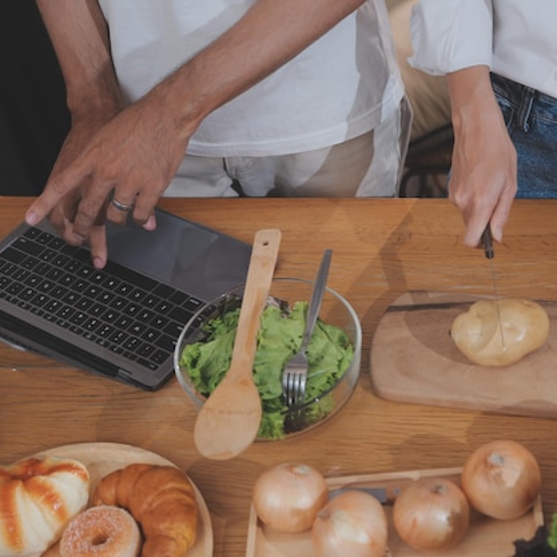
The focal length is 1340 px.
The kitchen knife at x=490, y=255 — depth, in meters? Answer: 1.63 meters
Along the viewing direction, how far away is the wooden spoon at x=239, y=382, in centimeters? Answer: 156 centimeters
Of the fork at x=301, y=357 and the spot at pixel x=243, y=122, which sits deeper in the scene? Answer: the spot at pixel x=243, y=122
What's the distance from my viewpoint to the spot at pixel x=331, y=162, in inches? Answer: 80 inches
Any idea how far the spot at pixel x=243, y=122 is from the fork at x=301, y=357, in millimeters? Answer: 484 millimeters
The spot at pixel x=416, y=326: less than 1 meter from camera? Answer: no
